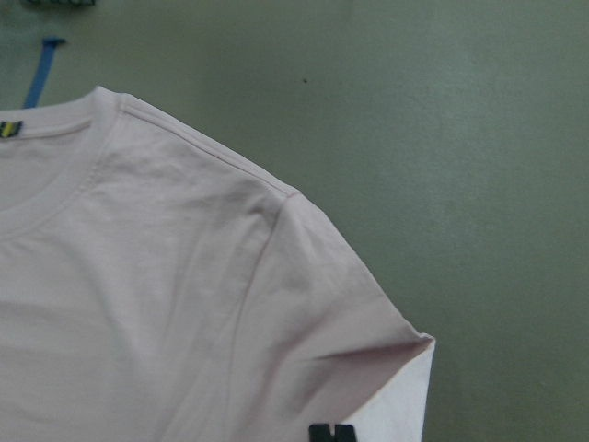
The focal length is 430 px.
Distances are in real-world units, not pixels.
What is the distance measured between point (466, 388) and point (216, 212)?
0.162m

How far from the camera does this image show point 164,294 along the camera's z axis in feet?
0.782

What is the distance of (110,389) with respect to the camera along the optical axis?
0.225 m

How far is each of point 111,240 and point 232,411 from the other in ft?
0.394

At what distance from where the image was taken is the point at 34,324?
0.794 feet

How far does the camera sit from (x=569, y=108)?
0.813 feet

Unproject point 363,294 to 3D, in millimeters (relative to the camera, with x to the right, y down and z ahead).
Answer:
(36, 40, 228)

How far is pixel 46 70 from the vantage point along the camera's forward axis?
29.8 centimetres

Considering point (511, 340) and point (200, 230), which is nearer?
point (511, 340)

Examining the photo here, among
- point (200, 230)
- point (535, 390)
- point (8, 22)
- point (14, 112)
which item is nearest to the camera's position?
point (535, 390)

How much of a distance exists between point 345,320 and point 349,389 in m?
0.033

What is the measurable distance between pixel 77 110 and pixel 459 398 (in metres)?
0.287

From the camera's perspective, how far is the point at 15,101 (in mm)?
293

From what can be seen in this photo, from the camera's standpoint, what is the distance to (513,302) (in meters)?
0.219

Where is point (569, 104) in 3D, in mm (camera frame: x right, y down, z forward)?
(160, -67, 249)

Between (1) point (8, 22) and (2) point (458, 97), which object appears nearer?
(2) point (458, 97)

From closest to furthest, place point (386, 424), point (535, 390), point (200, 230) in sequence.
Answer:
point (386, 424), point (535, 390), point (200, 230)

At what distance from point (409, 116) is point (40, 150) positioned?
0.237m

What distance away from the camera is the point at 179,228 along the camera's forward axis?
0.250 m

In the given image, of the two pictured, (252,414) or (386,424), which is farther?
(252,414)

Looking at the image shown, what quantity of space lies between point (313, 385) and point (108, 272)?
13.3 cm

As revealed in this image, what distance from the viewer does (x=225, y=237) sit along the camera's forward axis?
0.801 ft

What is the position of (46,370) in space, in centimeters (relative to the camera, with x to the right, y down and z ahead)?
(-13.7, 8.3, 23.3)
